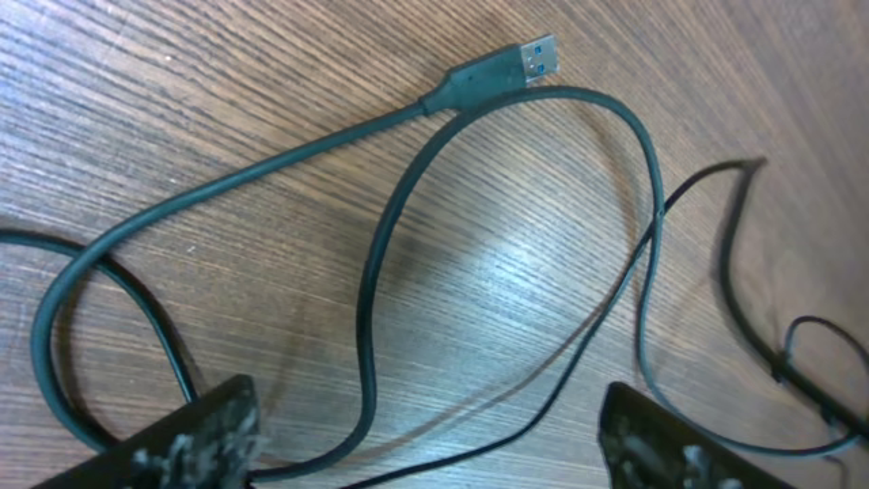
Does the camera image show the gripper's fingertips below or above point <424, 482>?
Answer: In the camera image, the gripper's fingertips are above point <424, 482>.
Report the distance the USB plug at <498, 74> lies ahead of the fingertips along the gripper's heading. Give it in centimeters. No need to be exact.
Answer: The USB plug at <498, 74> is 9 cm ahead.
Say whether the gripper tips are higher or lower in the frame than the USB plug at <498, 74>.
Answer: The gripper tips are lower in the frame.
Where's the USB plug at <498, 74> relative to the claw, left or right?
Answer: The answer is right.
